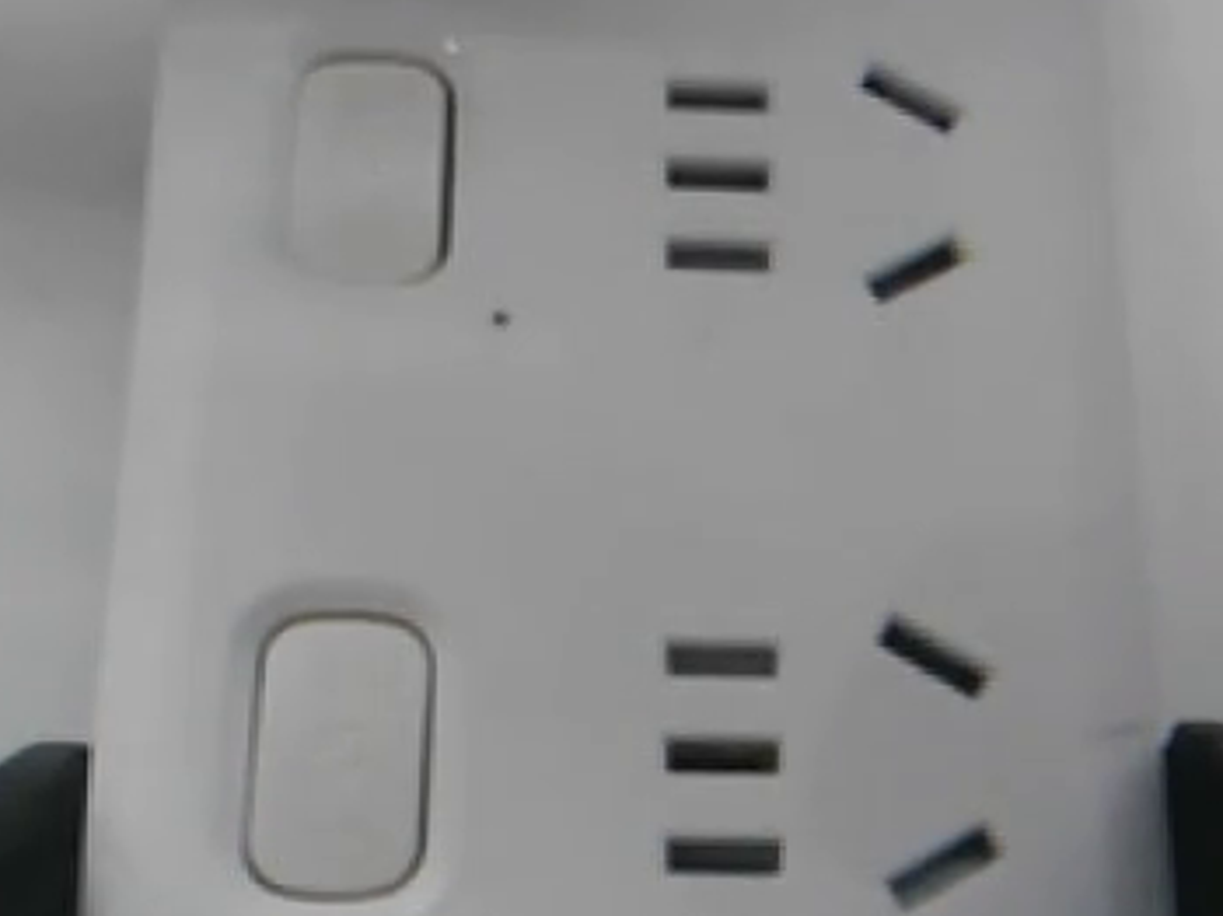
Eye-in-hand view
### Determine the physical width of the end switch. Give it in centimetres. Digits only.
1.1

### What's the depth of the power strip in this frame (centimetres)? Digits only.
11.4

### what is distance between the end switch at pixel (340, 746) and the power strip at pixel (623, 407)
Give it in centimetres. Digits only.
2.9

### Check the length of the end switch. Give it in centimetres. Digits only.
1.7

